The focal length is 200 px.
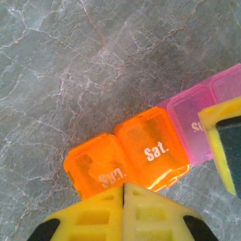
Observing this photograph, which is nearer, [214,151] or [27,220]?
[214,151]

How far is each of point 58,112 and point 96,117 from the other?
22 millimetres

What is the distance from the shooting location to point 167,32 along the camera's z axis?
4.92 inches

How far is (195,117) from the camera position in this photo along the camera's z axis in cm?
10.3

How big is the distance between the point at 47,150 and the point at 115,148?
41 millimetres

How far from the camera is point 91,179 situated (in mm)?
94

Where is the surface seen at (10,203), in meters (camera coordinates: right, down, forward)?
(-0.060, 0.045, 0.107)

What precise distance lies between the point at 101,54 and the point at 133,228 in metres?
0.093

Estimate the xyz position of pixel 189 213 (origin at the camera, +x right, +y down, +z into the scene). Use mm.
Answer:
(22, 30, 63)

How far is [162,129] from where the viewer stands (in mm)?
101

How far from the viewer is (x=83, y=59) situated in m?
0.114

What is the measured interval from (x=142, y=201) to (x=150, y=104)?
0.220 ft

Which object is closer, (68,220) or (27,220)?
(68,220)

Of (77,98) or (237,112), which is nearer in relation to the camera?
(237,112)

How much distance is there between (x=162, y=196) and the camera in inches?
2.99

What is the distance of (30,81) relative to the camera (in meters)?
0.108

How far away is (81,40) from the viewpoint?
11.4 cm
